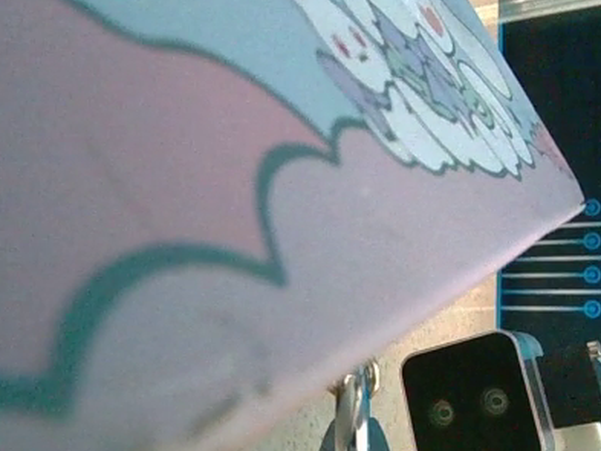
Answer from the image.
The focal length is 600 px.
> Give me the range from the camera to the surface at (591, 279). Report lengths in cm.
61.4 cm.
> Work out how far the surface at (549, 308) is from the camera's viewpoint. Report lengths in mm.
Around 630 mm.
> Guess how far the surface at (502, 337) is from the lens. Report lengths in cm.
Depth: 17.3 cm.
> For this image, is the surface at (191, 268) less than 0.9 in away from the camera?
no
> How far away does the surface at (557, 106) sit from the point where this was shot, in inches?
Approximately 26.4 in.
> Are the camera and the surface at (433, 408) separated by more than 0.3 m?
no
